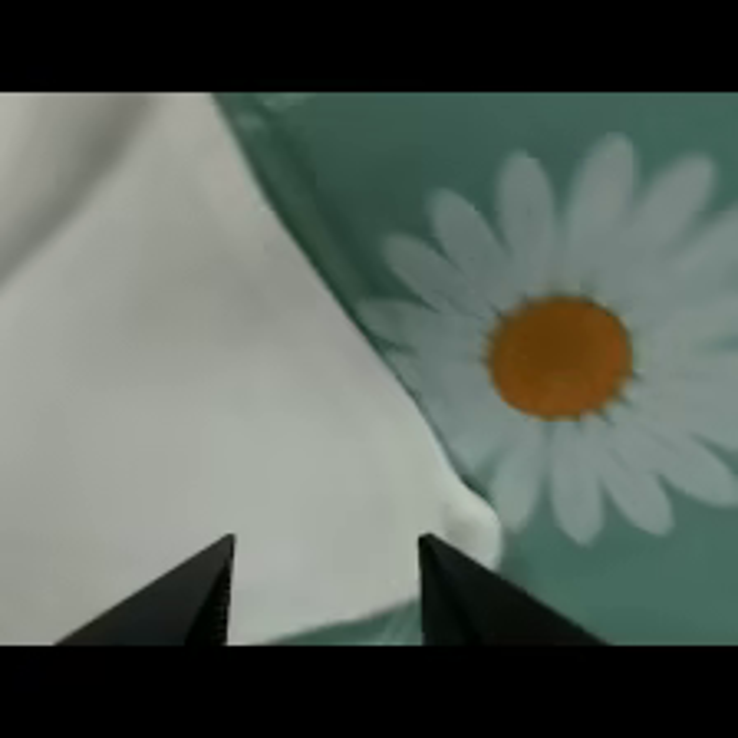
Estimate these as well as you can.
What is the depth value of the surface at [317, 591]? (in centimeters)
Relative to the camera, the surface at [317, 591] sits at a depth of 32.0 cm.
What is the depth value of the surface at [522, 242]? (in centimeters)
Relative to the camera, the surface at [522, 242] sits at a depth of 22.1 cm.
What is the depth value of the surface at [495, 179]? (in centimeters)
Relative to the camera, the surface at [495, 179] sits at a depth of 21.8 cm.
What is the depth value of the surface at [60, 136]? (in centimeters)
Relative to the camera, the surface at [60, 136] sits at a depth of 30.2 cm.
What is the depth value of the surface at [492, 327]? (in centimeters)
Relative to the camera, the surface at [492, 327] sits at a depth of 23.6 cm.
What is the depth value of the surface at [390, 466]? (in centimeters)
Relative to the camera, the surface at [390, 466] sits at a depth of 27.8 cm.
